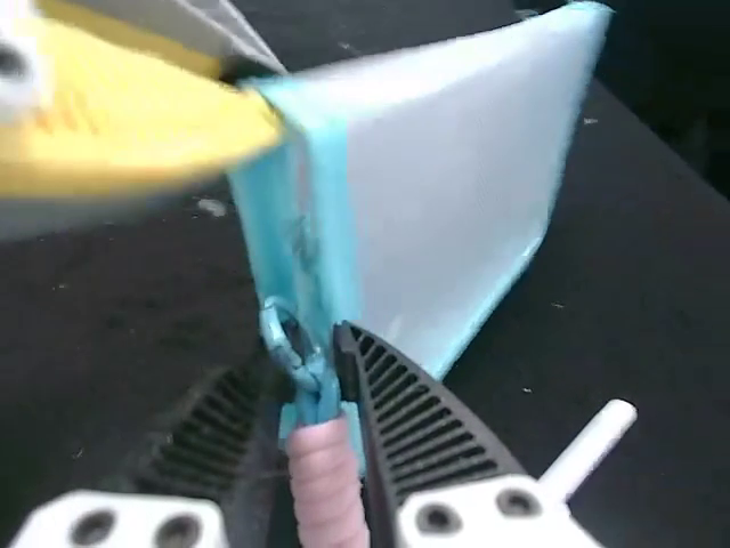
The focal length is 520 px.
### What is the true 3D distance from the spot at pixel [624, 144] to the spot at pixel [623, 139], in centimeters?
0.4 cm

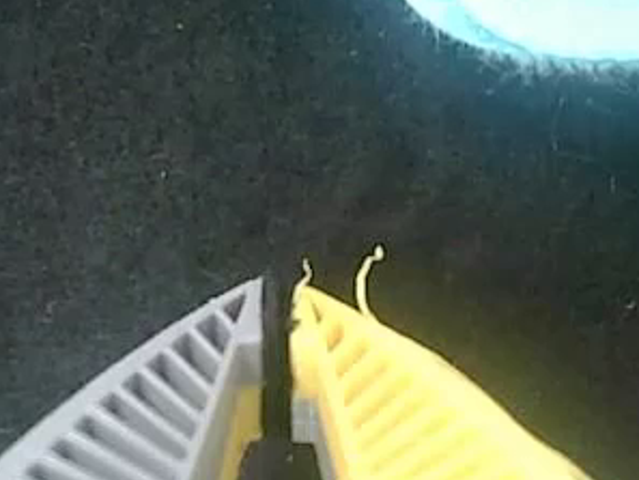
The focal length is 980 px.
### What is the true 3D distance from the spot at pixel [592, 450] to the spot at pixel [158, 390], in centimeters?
6.9 cm

